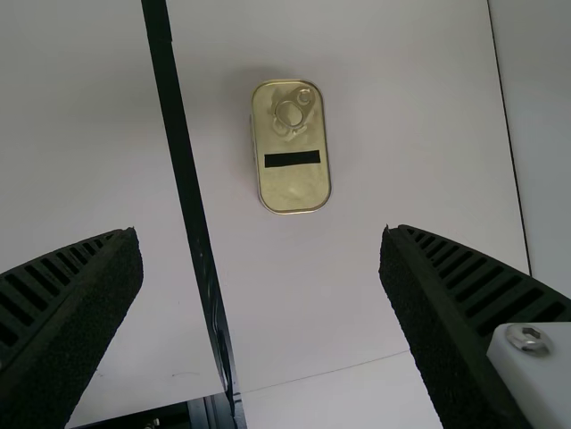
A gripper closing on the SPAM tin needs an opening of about 5.5 cm.
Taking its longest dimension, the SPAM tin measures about 10.1 cm.
